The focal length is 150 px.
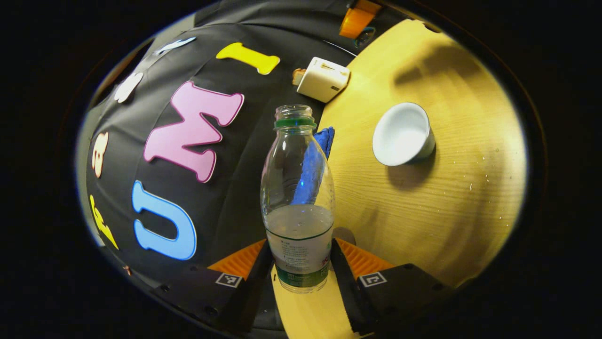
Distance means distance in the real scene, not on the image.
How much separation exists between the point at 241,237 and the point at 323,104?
27.28 inches

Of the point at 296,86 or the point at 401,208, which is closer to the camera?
the point at 401,208

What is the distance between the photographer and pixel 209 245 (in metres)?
0.413

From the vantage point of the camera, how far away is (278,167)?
95 millimetres

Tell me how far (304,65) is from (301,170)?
2.340ft

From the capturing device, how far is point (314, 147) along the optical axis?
0.098m

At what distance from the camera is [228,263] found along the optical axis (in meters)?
0.083

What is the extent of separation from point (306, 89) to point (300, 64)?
0.207 metres

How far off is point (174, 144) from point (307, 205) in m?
0.515

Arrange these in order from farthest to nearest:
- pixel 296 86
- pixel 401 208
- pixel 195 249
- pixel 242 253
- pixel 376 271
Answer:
1. pixel 296 86
2. pixel 195 249
3. pixel 401 208
4. pixel 242 253
5. pixel 376 271

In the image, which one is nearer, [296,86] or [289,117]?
[289,117]

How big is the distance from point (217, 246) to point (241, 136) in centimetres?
45.6

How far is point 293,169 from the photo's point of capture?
0.094 metres

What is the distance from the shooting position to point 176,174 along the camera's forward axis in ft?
1.215

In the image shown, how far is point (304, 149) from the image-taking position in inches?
3.75

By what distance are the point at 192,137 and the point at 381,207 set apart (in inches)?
21.28

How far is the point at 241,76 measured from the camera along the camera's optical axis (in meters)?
0.437

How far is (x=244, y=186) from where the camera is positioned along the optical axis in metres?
0.474

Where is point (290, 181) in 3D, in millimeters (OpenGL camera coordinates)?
(-6, -7, -94)

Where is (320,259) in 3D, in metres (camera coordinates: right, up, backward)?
(0.017, -0.085, -0.109)

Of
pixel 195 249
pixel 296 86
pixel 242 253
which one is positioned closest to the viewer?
pixel 242 253

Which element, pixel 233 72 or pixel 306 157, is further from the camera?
pixel 233 72

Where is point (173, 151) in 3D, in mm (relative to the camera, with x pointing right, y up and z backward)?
(-417, 78, -363)
